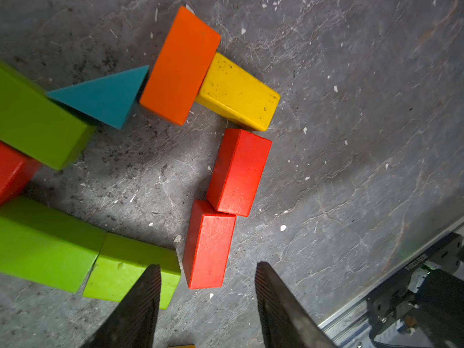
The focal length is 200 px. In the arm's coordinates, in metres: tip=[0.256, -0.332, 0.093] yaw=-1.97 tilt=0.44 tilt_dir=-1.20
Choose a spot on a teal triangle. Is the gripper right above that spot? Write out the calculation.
Teal triangle: pixel (105, 97)
Going straight down, the gripper lands at: (179, 214)
Offset right in the picture ≈ -0.045 m
Offset up in the picture ≈ 0.084 m
Picture right, in the arm's axes = (cos(yaw), sin(yaw)) = (cos(-1.97), sin(-1.97)) = (-0.389, -0.921)
Picture up, in the arm's axes = (-sin(yaw), cos(yaw)) = (0.921, -0.389)
Move = offset right × picture right + offset up × picture up = -0.045 × (-0.389, -0.921) + 0.084 × (0.921, -0.389) = (0.095, 0.009) m
New position = tip + move = (0.256, -0.332) + (0.095, 0.009) = (0.351, -0.323) m
Length of the move = √(0.095² + 0.009²) = 0.095 m
Lined up (within 0.02 m)? 0.095 ≥ 0.02, so no
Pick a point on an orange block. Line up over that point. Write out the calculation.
Orange block: pixel (180, 69)
Going straight down, the gripper lands at: (179, 214)
Offset right in the picture ≈ -0.002 m
Offset up in the picture ≈ 0.101 m
Picture right, in the arm's axes = (cos(yaw), sin(yaw)) = (cos(-1.97), sin(-1.97)) = (-0.389, -0.921)
Picture up, in the arm's axes = (-sin(yaw), cos(yaw)) = (0.921, -0.389)
Move = offset right × picture right + offset up × picture up = -0.002 × (-0.389, -0.921) + 0.101 × (0.921, -0.389) = (0.094, -0.037) m
New position = tip + move = (0.256, -0.332) + (0.094, -0.037) = (0.350, -0.369) m
Length of the move = √(0.094² + (-0.037)²) = 0.101 m
Lined up already (within 0.02 m)? 0.101 ≥ 0.02, so no
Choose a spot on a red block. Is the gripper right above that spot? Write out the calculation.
Red block: pixel (211, 225)
Going straight down, the gripper lands at: (179, 214)
Offset right in the picture ≈ 0.020 m
Offset up in the picture ≈ 0.000 m
Picture right, in the arm's axes = (cos(yaw), sin(yaw)) = (cos(-1.97), sin(-1.97)) = (-0.389, -0.921)
Picture up, in the arm's axes = (-sin(yaw), cos(yaw)) = (0.921, -0.389)
Move = offset right × picture right + offset up × picture up = 0.020 × (-0.389, -0.921) + 0.000 × (0.921, -0.389) = (-0.008, -0.018) m
New position = tip + move = (0.256, -0.332) + (-0.008, -0.018) = (0.248, -0.350) m
Length of the move = √((-0.008)² + (-0.018)²) = 0.01970 m
Lined up (within 0.02 m)? 0.01970 < 0.02, so yes
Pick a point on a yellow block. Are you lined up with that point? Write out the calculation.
Yellow block: pixel (234, 94)
Going straight down, the gripper lands at: (179, 214)
Offset right in the picture ≈ 0.035 m
Offset up in the picture ≈ 0.089 m
Picture right, in the arm's axes = (cos(yaw), sin(yaw)) = (cos(-1.97), sin(-1.97)) = (-0.389, -0.921)
Picture up, in the arm's axes = (-sin(yaw), cos(yaw)) = (0.921, -0.389)
Move = offset right × picture right + offset up × picture up = 0.035 × (-0.389, -0.921) + 0.089 × (0.921, -0.389) = (0.068, -0.067) m
New position = tip + move = (0.256, -0.332) + (0.068, -0.067) = (0.324, -0.399) m
Length of the move = √(0.068² + (-0.067)²) = 0.095 m
Lined up (within 0.02 m)? 0.095 ≥ 0.02, so no
